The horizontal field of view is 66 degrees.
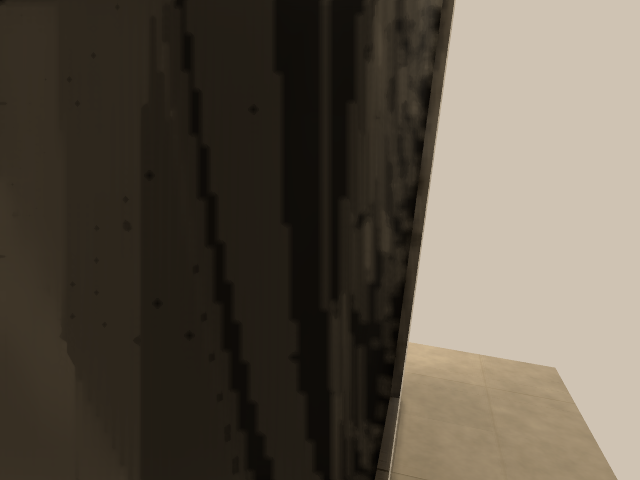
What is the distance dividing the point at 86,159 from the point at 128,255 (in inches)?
0.95

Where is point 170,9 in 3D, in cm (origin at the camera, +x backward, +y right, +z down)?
(-10.7, -3.3, -5.0)

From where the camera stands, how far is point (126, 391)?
111mm

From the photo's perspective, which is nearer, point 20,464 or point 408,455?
point 20,464

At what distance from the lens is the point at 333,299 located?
0.376m

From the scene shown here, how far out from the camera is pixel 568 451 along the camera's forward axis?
94.04 inches

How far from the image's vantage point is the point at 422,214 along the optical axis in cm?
253.6

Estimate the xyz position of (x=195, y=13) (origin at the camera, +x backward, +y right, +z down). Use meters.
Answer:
(-0.118, -0.030, -0.054)

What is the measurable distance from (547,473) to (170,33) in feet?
8.480

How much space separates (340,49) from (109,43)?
0.691 ft

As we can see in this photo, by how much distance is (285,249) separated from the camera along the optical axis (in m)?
0.224

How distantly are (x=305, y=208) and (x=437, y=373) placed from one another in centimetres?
305.9

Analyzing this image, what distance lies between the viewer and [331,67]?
26.5 centimetres

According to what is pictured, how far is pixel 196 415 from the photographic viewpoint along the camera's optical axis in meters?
0.151

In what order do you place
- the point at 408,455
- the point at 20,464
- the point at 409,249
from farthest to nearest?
1. the point at 409,249
2. the point at 408,455
3. the point at 20,464

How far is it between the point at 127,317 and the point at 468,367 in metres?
3.376

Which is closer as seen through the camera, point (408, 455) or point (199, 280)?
point (199, 280)

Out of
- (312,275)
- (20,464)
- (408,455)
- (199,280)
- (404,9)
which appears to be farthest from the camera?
(408,455)

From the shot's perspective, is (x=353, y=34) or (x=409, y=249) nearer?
(x=353, y=34)

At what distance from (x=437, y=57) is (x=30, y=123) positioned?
8.358 ft

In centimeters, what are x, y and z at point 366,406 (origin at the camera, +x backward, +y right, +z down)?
(-91.6, 8.6, 30.9)

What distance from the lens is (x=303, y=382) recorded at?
306 millimetres

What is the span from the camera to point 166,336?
4.95 inches
